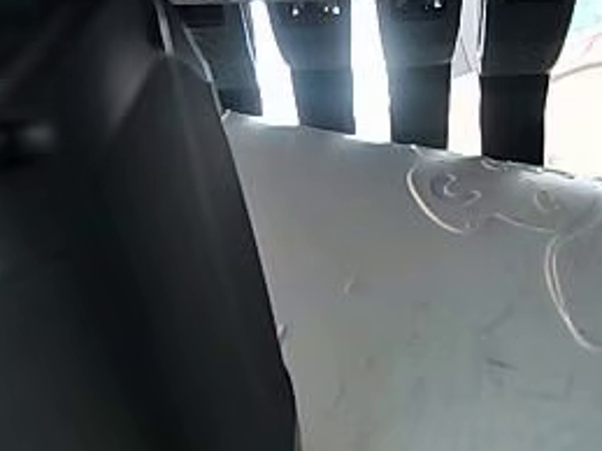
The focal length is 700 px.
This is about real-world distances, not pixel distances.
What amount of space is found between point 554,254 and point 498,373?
0.062 ft

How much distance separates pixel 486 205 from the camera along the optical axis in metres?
0.102

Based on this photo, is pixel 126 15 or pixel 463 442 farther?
pixel 463 442

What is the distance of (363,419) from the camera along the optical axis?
9.4cm

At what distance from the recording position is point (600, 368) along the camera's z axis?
0.095 metres

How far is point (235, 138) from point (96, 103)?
64mm

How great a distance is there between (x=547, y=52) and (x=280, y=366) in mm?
75

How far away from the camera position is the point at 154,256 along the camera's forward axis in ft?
0.169

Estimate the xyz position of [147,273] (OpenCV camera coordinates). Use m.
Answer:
(-0.010, 0.003, 0.051)

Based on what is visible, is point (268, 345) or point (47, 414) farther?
point (268, 345)

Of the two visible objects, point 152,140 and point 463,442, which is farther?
point 463,442

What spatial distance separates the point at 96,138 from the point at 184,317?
0.60 inches

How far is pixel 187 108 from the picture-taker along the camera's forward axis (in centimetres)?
5.8

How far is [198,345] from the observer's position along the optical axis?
56 millimetres

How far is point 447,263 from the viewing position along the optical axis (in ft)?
0.325

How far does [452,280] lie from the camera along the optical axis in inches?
3.86

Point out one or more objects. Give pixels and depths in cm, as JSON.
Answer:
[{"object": "faint raised marking", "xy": [528, 224], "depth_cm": 10.1}]

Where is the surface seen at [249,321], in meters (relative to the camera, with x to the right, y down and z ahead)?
(-0.004, 0.009, 0.066)
